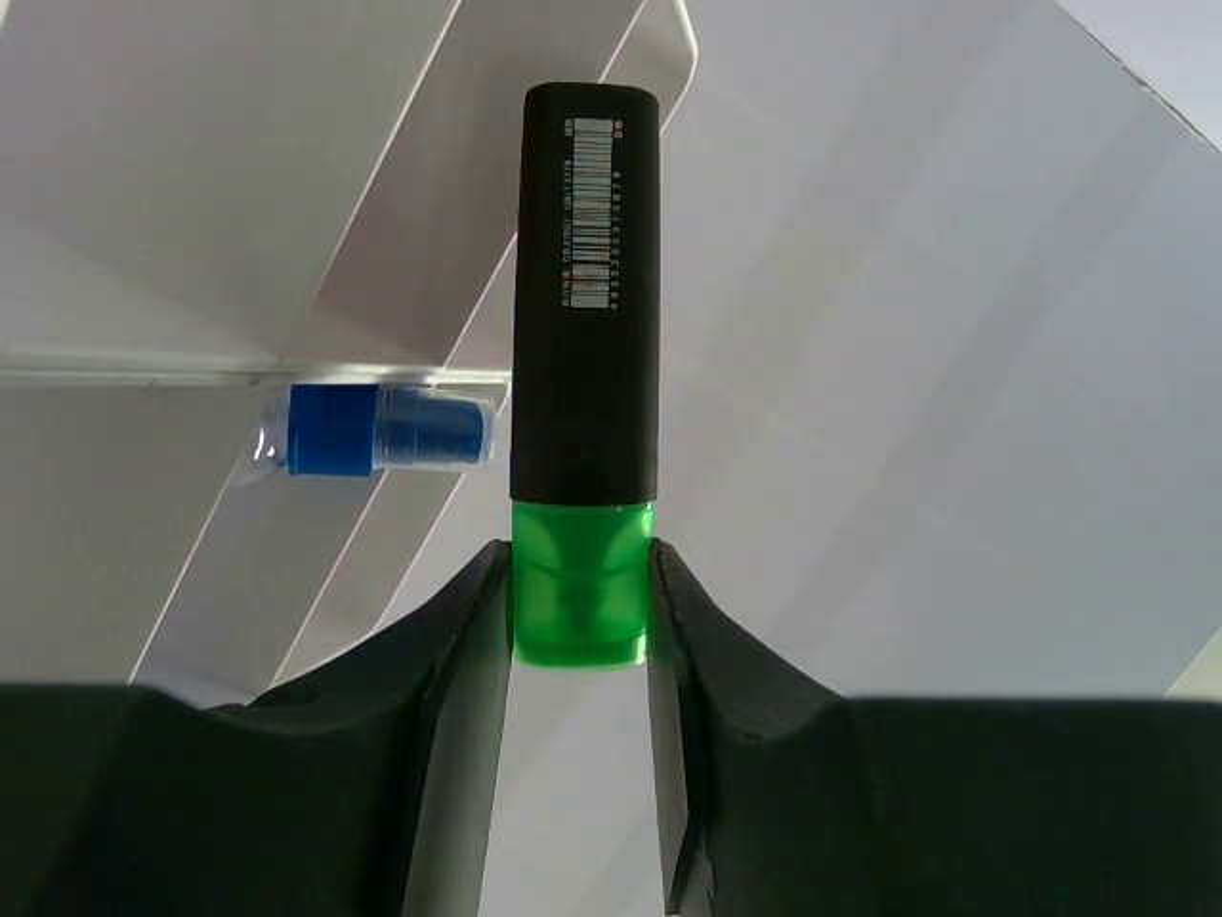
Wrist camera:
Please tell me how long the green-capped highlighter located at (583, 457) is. It measures roughly 10.3 centimeters.
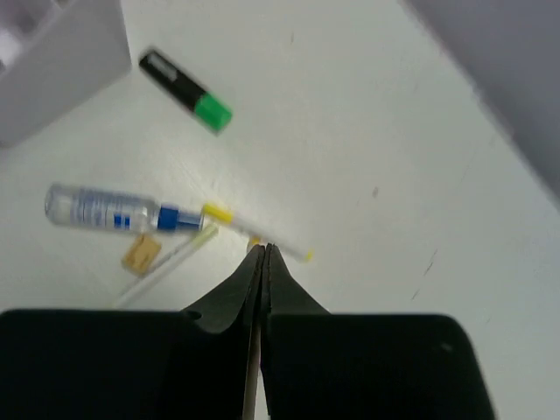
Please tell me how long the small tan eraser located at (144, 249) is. It measures roughly 3.2 centimeters.
